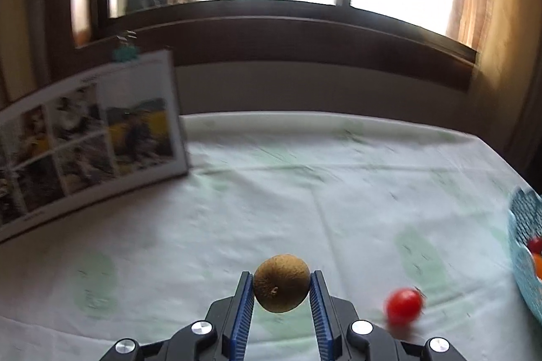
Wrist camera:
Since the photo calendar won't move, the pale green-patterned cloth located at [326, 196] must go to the left in the image to meet it.
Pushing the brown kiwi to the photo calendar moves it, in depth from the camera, farther
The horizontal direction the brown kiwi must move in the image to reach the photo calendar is left.
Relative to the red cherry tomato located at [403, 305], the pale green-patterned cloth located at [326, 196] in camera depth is farther.
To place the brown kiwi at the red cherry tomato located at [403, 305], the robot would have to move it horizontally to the right in the image.
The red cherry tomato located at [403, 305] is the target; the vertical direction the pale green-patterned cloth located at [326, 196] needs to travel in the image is down.
